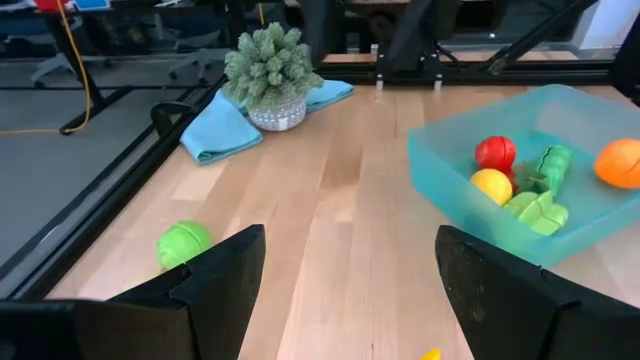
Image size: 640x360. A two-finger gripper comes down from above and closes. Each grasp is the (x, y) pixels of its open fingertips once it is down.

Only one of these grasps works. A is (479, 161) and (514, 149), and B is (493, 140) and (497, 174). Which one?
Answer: A

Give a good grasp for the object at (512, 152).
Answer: [[471, 151], [518, 155]]

